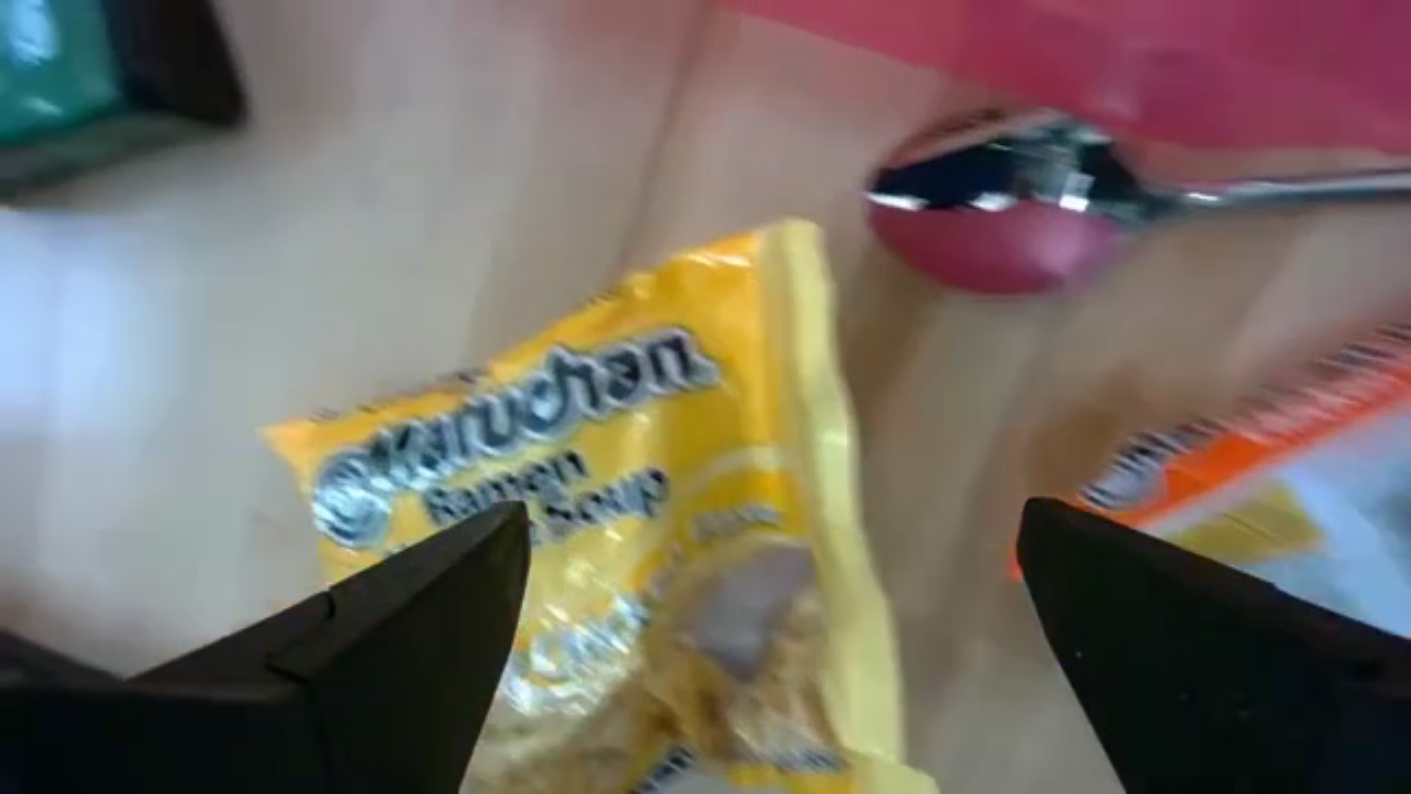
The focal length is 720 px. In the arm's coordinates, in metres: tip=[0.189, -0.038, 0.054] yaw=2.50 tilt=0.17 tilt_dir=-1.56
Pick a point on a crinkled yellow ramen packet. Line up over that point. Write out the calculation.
Crinkled yellow ramen packet: at (669, 497)
Going straight down, the gripper lands at: (781, 463)
Gap right in the image ~ -0.023 m
Gap up in the image ~ -0.009 m
Image right, in the arm's axes = (cos(yaw), sin(yaw)) = (cos(2.50), sin(2.50)) = (-0.801, 0.598)
Image up, in the arm's axes = (-sin(yaw), cos(yaw)) = (-0.598, -0.801)
Move = gap right * image right + gap up * image up = -0.023 * (-0.801, 0.598) + (-0.009) * (-0.598, -0.801) = (0.024, -0.007) m
Goal = tip + move = (0.189, -0.038) + (0.024, -0.007) = (0.213, -0.045) m
Distance to move = sqrt(0.024**2 + (-0.007)**2) = 0.025 m
Lined up already (within 0.02 m)? 0.025 >= 0.02, so no
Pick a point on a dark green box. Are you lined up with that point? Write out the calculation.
Dark green box: at (120, 84)
Going straight down, the gripper lands at: (781, 463)
Gap right in the image ~ -0.140 m
Gap up in the image ~ 0.077 m
Image right, in the arm's axes = (cos(yaw), sin(yaw)) = (cos(2.50), sin(2.50)) = (-0.801, 0.598)
Image up, in the arm's axes = (-sin(yaw), cos(yaw)) = (-0.598, -0.801)
Move = gap right * image right + gap up * image up = -0.140 * (-0.801, 0.598) + 0.077 * (-0.598, -0.801) = (0.066, -0.145) m
Goal = tip + move = (0.189, -0.038) + (0.066, -0.145) = (0.255, -0.183) m
Distance to move = sqrt(0.066**2 + (-0.145)**2) = 0.159 m
Lined up (within 0.02 m)? 0.159 >= 0.02, so no
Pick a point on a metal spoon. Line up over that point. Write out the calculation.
Metal spoon: at (1010, 201)
Going straight down, the gripper lands at: (781, 463)
Gap right in the image ~ 0.043 m
Gap up in the image ~ 0.051 m
Image right, in the arm's axes = (cos(yaw), sin(yaw)) = (cos(2.50), sin(2.50)) = (-0.801, 0.598)
Image up, in the arm's axes = (-sin(yaw), cos(yaw)) = (-0.598, -0.801)
Move = gap right * image right + gap up * image up = 0.043 * (-0.801, 0.598) + 0.051 * (-0.598, -0.801) = (-0.065, -0.015) m
Goal = tip + move = (0.189, -0.038) + (-0.065, -0.015) = (0.124, -0.053) m
Distance to move = sqrt((-0.065)**2 + (-0.015)**2) = 0.067 m
Lined up already (within 0.02 m)? 0.067 >= 0.02, so no
